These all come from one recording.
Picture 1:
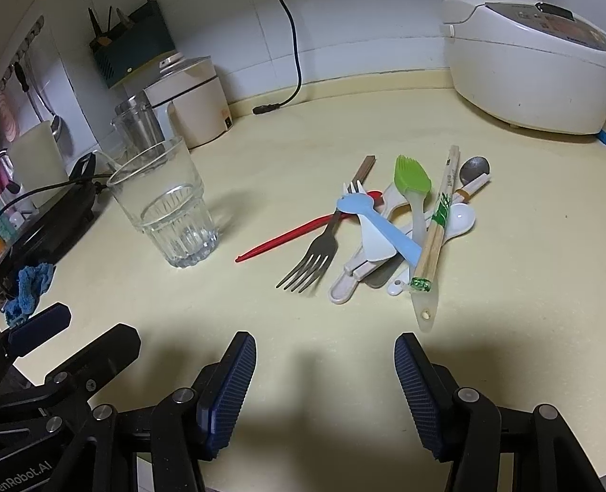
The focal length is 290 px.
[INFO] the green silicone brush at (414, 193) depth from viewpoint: 0.225 m
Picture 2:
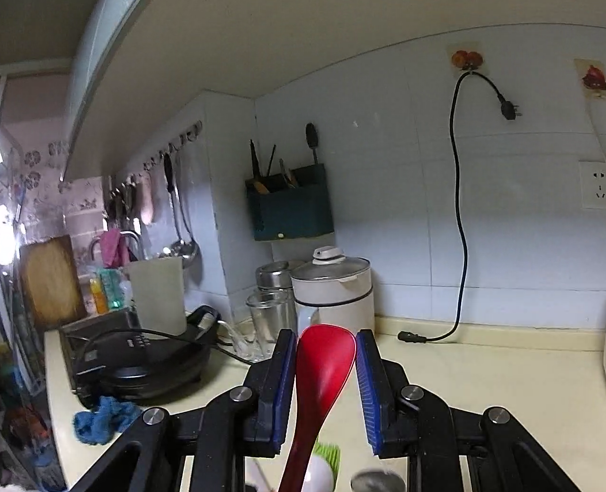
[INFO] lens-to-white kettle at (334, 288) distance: 0.534 m
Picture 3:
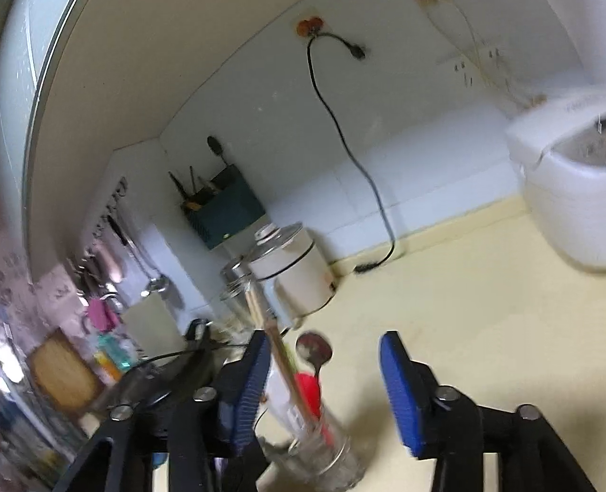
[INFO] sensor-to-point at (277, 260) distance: 0.647 m
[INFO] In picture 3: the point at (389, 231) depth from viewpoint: 0.658 m
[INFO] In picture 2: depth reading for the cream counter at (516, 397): 0.319 m
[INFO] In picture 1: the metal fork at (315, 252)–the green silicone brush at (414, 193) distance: 0.096 m
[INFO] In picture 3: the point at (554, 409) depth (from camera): 0.166 m
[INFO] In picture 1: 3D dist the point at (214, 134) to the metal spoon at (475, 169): 0.542 m
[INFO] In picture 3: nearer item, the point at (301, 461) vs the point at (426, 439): the point at (426, 439)
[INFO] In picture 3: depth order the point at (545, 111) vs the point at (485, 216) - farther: the point at (485, 216)
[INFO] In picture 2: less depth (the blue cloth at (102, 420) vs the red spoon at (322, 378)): the red spoon
